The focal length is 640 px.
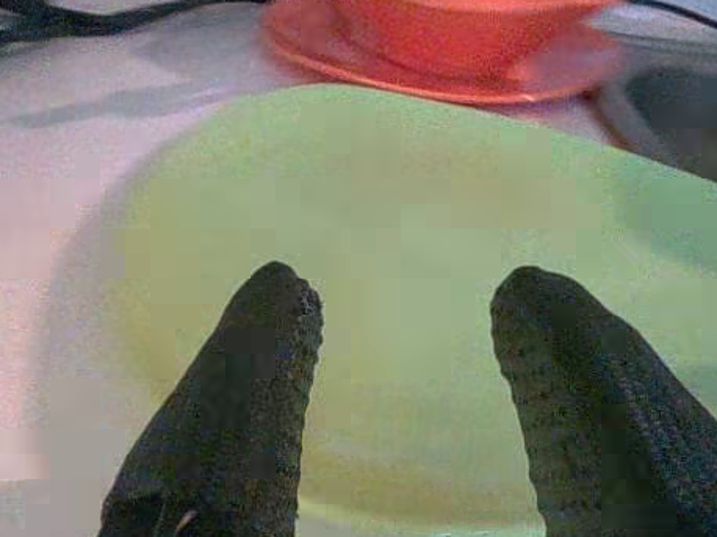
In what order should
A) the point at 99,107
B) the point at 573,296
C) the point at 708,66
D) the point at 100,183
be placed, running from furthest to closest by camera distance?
the point at 708,66 → the point at 99,107 → the point at 100,183 → the point at 573,296

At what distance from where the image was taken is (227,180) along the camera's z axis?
0.825ft

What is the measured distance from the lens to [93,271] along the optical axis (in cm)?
20.5

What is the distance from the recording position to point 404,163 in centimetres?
28.2

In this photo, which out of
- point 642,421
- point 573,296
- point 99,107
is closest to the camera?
point 642,421

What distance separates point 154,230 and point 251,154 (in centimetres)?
6.8

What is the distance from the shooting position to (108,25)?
377 millimetres

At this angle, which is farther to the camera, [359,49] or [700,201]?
[359,49]

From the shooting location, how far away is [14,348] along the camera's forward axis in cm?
17.9

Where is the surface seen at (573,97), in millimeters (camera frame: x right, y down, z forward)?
(128, -101, 375)

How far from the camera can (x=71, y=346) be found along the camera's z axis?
0.180 m

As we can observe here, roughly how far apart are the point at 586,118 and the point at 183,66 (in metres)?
0.228

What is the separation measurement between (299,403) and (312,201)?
177mm

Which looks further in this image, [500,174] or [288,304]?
[500,174]

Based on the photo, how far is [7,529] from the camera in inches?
5.47

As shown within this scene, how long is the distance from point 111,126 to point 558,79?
0.244 m

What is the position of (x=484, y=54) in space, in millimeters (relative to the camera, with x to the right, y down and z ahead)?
(67, -113, 333)

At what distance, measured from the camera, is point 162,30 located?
15.45 inches

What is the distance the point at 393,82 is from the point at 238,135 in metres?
0.103

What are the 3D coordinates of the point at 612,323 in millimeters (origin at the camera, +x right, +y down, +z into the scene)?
(33, 7, 81)

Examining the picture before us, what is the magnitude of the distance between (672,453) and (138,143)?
26.1cm

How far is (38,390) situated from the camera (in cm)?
16.8
